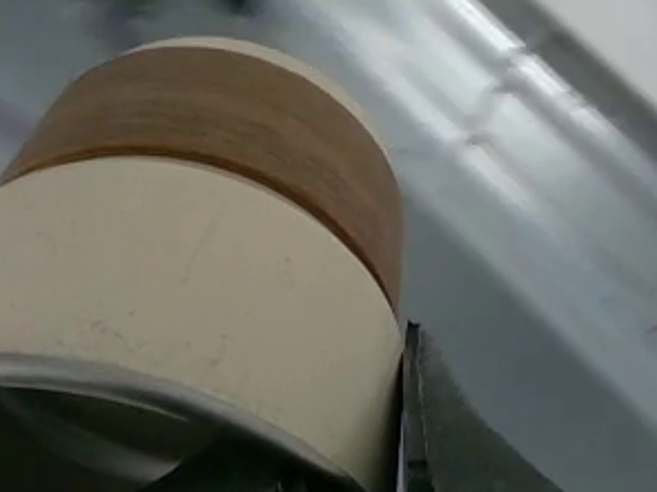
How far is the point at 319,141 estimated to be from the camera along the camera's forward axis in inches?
5.22

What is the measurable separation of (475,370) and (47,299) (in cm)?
33.2

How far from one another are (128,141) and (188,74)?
0.020m

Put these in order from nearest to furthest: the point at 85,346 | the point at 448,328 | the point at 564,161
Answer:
1. the point at 85,346
2. the point at 564,161
3. the point at 448,328

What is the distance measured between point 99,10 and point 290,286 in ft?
1.430

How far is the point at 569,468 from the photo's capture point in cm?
39.0

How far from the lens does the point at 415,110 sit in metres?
0.353

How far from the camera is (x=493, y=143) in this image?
331 mm

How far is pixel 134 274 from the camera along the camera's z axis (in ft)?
0.321

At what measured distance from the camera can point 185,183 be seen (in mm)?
111

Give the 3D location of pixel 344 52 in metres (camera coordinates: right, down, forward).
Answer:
(0.007, -0.082, 0.369)

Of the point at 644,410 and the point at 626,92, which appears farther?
the point at 644,410

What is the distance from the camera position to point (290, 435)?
3.63 inches

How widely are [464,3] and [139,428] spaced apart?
21.8 centimetres

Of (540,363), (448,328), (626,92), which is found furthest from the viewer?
(448,328)

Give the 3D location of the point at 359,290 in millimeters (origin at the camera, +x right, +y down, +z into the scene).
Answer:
(4, 6, 118)

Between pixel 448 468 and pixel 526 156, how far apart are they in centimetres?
25.0

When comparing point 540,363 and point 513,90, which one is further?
point 540,363

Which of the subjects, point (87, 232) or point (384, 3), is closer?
point (87, 232)

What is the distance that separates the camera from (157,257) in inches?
3.97

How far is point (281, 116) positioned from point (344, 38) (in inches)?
9.62

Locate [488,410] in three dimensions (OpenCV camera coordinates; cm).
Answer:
(7.7, 7.9, 41.4)

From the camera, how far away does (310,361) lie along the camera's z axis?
0.101 metres
